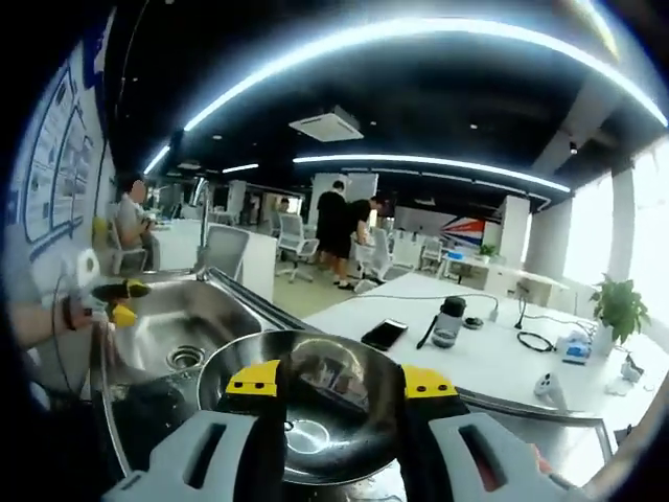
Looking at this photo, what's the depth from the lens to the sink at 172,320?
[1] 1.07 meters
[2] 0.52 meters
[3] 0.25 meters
2
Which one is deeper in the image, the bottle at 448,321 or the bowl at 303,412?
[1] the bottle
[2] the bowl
1
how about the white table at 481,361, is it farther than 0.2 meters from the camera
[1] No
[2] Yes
2
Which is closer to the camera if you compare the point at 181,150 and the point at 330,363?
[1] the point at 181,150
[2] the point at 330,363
2
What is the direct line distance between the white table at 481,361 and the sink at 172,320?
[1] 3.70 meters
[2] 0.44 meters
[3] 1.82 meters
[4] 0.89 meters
4
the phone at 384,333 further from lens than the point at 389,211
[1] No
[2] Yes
1
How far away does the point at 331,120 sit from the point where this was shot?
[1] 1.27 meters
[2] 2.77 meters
2
